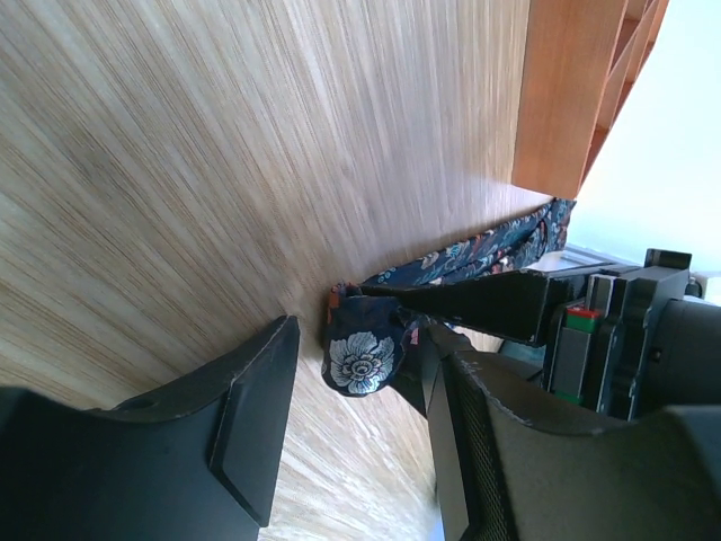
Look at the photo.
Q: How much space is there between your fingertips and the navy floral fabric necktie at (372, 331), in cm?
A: Around 0.7 cm to the navy floral fabric necktie at (372, 331).
